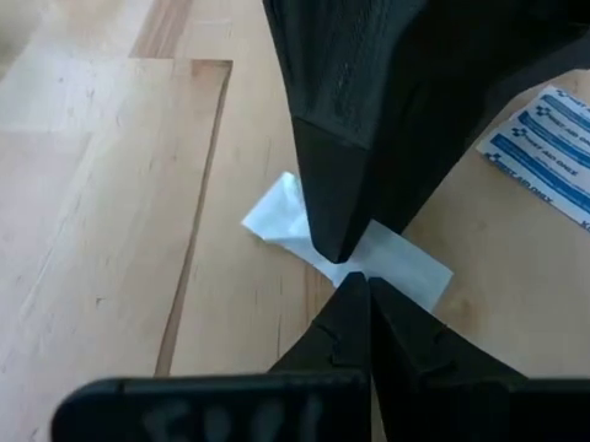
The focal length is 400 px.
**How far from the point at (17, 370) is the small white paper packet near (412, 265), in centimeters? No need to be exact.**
10cm

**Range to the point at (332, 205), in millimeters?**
88mm

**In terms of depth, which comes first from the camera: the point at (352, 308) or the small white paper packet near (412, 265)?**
the point at (352, 308)

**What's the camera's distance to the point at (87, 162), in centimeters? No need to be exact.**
13cm

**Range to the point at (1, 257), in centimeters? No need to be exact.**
11cm

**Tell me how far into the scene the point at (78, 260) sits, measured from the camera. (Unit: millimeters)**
112mm

